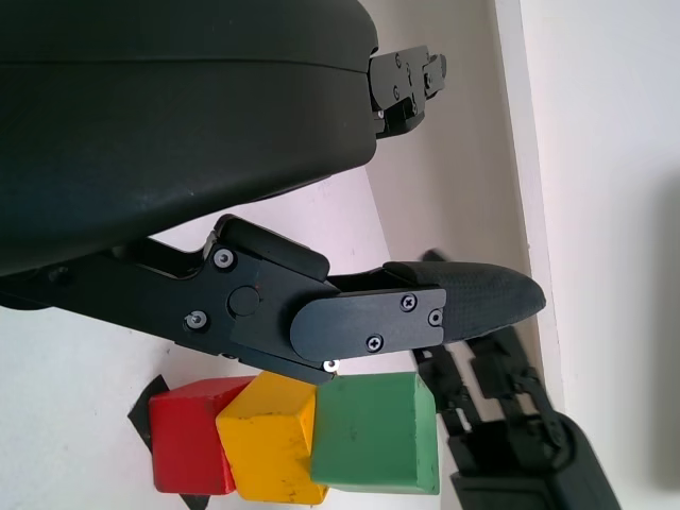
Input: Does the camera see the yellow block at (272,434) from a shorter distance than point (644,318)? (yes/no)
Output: yes
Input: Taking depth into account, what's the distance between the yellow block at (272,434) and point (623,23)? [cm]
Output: 68.1 cm
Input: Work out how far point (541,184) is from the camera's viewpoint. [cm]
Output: 63.6 cm
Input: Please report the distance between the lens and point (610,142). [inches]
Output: 24.4 in
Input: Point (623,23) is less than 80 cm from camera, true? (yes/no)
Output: yes
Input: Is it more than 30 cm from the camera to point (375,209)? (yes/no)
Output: yes
